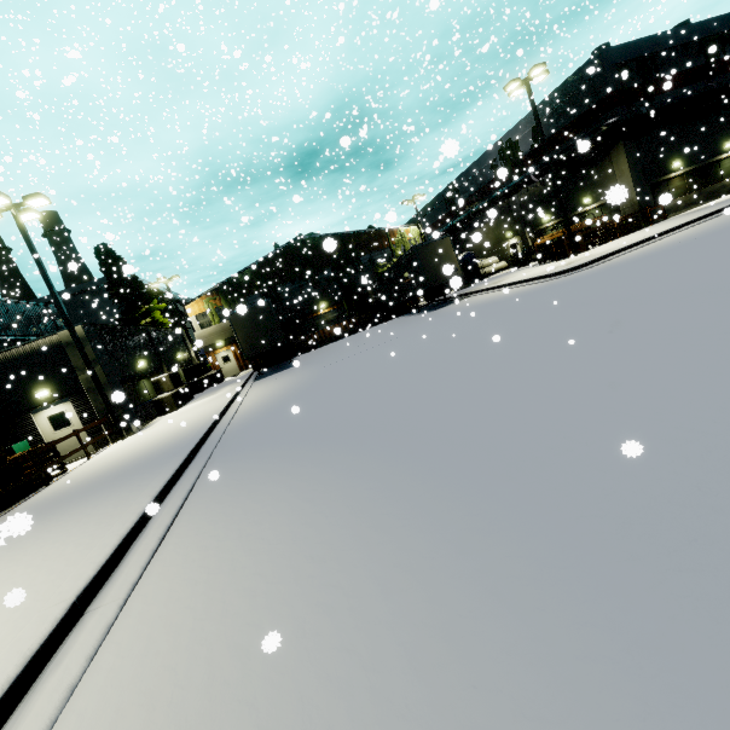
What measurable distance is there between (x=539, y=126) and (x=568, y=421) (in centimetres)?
2275

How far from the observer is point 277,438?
26.7 ft

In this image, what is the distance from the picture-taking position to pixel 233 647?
2.80 meters

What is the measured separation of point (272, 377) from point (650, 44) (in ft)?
101

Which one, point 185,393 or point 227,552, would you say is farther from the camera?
point 185,393

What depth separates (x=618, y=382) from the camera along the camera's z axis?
471 centimetres

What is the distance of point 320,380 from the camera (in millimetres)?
13818

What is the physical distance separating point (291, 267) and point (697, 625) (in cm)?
3814

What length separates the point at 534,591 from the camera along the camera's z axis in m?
2.34

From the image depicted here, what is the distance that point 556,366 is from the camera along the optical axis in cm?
608

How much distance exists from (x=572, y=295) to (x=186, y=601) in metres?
12.3

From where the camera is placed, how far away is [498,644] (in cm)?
211

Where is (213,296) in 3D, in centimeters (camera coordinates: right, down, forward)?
(-1422, -639, 3609)

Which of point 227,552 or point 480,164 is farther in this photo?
point 480,164

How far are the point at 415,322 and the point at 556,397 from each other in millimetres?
17359

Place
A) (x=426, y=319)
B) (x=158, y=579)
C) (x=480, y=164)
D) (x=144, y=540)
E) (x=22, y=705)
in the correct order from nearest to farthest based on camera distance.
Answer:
1. (x=22, y=705)
2. (x=158, y=579)
3. (x=144, y=540)
4. (x=426, y=319)
5. (x=480, y=164)

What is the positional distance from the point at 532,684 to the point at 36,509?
1087cm

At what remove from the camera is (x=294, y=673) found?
239 centimetres

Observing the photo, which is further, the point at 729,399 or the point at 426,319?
the point at 426,319

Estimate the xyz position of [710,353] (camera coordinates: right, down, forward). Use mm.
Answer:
(4067, -135, 4577)

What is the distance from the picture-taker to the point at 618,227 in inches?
911

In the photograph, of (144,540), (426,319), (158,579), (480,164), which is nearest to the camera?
(158,579)

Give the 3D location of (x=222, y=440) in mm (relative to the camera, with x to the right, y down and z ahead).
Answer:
(-3642, 1934, 9897)
